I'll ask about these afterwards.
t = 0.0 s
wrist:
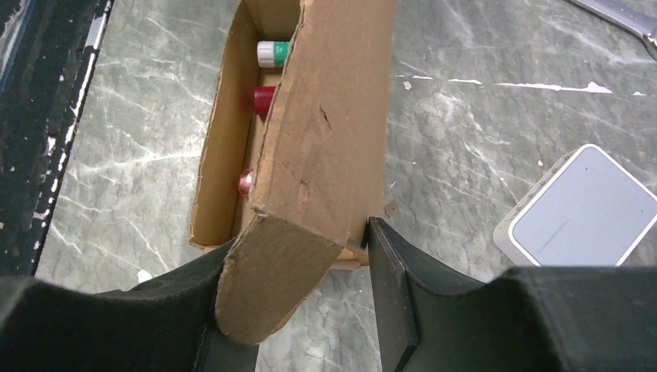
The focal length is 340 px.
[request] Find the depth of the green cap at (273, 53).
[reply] 253 millimeters
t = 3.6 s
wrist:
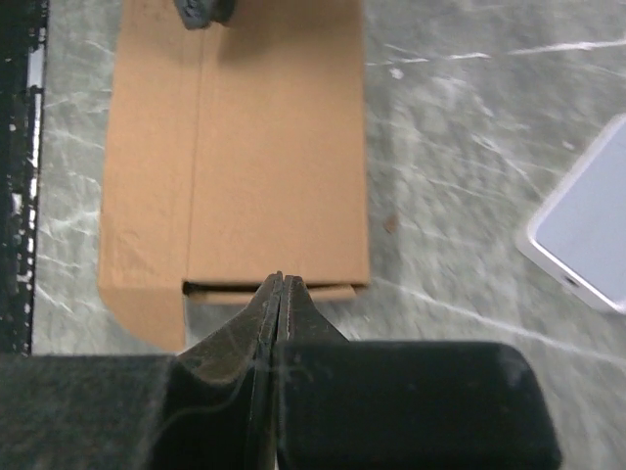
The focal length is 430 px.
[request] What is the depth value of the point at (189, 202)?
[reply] 221 millimeters
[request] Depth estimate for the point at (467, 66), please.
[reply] 291 millimeters
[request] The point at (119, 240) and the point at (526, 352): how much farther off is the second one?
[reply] 46 millimeters
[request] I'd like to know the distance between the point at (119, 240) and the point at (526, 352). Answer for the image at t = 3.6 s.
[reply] 244 millimeters
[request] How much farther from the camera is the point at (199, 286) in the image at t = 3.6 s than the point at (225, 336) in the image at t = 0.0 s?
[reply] 143 millimeters
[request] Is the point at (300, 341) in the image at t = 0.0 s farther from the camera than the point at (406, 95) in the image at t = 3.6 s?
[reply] Nope
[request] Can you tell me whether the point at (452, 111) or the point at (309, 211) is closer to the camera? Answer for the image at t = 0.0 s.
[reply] The point at (309, 211)
